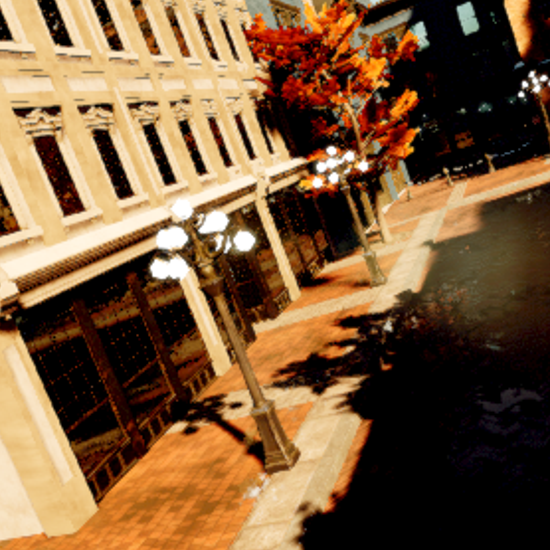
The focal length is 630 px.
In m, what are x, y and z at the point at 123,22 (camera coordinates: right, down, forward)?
(-3.33, -5.63, 14.01)

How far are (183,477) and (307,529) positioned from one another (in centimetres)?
304

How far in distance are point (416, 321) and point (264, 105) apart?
10528mm

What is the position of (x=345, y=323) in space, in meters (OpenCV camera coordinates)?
(1.57, 1.04, 13.88)

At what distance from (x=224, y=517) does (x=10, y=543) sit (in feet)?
12.3

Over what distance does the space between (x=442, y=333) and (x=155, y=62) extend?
914cm

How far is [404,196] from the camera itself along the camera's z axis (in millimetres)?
33349

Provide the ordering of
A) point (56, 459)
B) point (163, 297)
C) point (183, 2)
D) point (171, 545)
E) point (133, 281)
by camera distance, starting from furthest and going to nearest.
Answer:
point (183, 2) → point (163, 297) → point (133, 281) → point (56, 459) → point (171, 545)

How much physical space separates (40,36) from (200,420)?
7.27 m

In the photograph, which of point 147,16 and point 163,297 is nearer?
point 163,297

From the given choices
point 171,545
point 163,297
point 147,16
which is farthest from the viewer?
point 147,16

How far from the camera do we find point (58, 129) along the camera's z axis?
11.0 m

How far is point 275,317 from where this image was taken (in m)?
16.6

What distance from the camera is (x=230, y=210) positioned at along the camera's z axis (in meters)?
15.8

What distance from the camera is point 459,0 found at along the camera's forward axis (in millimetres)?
37271

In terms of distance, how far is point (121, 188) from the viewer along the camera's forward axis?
12364 millimetres

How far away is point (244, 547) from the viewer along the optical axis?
22.9 feet

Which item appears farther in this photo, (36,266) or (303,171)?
(303,171)

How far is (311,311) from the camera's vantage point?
1598 cm

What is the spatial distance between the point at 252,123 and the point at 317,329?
7580mm

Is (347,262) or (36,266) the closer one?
(36,266)

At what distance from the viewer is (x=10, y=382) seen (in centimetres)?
867

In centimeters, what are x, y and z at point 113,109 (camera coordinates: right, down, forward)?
(-319, -332, 1270)
